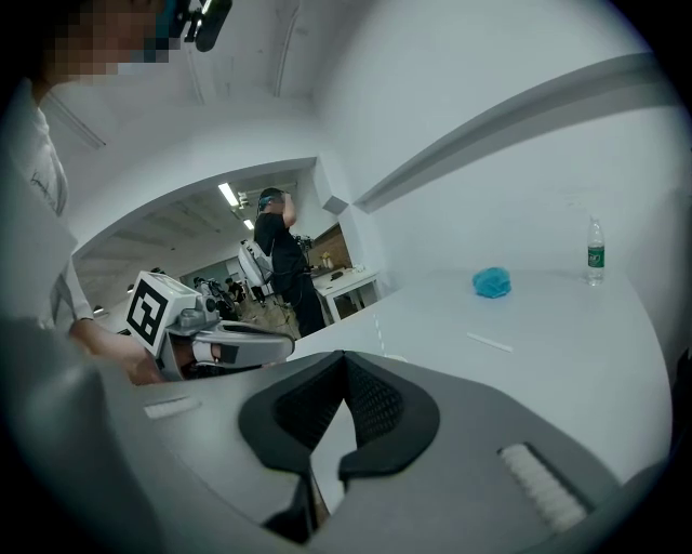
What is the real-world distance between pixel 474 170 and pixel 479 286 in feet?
2.221

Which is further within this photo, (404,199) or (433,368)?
(404,199)

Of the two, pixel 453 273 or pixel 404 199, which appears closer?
pixel 453 273

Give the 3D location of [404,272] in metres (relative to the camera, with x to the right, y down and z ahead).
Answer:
(0.555, 0.001, 1.518)

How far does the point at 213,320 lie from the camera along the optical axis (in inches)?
6.54

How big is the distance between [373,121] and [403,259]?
1.177 metres

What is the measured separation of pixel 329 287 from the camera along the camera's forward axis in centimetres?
147.3

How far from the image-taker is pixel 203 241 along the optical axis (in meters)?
4.541

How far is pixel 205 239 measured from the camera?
4569 mm

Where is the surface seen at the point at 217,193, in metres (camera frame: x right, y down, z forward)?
(-3.234, -1.978, 3.246)

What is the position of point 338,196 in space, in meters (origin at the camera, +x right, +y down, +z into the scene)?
(-0.082, -0.773, 1.584)

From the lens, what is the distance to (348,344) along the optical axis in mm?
537

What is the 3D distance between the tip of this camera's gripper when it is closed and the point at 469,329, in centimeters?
46.2

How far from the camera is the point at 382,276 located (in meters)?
1.802

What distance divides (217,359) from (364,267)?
1.674 metres

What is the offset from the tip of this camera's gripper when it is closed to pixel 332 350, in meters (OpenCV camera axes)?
(-0.043, 0.217, 0.427)

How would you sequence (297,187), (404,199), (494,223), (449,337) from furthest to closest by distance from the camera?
(297,187), (404,199), (494,223), (449,337)

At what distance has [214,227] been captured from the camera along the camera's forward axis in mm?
4624

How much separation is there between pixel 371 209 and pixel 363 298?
3.578 feet

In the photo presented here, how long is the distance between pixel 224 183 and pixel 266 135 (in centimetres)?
67.3

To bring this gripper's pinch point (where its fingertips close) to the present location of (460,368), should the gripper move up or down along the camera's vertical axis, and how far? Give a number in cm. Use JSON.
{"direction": "down", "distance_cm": 15.7}

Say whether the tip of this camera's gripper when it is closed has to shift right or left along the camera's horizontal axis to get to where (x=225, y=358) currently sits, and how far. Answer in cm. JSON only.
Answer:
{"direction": "left", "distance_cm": 11.3}

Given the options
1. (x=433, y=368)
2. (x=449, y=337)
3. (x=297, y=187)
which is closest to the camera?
(x=433, y=368)

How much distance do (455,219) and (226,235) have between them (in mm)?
6329

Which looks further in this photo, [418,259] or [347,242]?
[347,242]

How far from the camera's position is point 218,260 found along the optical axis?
475.8 cm

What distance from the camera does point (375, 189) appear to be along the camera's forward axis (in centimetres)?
136.1
